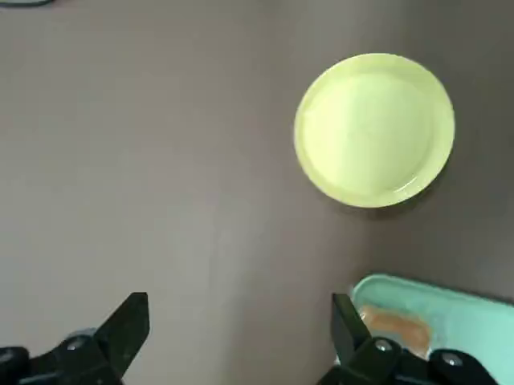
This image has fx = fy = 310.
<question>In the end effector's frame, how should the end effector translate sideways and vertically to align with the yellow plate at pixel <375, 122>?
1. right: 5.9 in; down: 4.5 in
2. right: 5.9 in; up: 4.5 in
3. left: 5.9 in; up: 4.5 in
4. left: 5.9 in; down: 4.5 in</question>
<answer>2</answer>
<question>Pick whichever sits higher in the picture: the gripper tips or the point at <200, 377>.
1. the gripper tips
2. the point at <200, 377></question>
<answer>1</answer>
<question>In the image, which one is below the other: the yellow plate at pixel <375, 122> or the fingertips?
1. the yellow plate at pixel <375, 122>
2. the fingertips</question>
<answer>2</answer>
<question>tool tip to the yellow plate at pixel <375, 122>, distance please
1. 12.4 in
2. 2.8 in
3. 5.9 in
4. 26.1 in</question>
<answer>1</answer>
